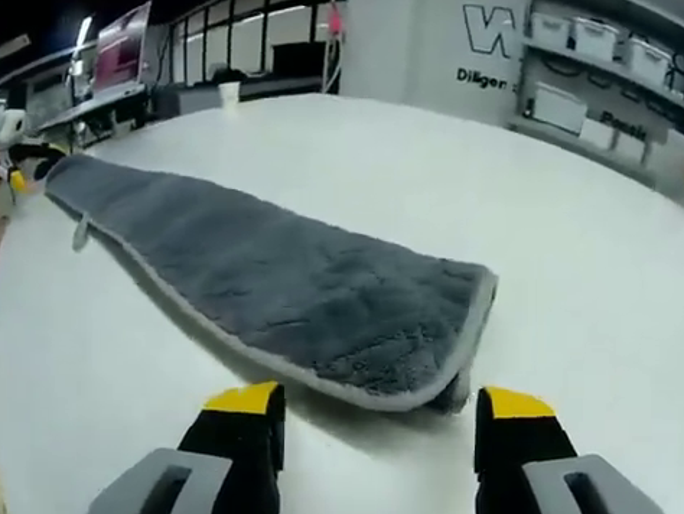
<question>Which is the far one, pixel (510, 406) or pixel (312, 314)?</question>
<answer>pixel (312, 314)</answer>
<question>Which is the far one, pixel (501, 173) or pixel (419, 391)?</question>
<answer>pixel (501, 173)</answer>
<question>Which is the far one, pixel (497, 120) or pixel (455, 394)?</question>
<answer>pixel (497, 120)</answer>
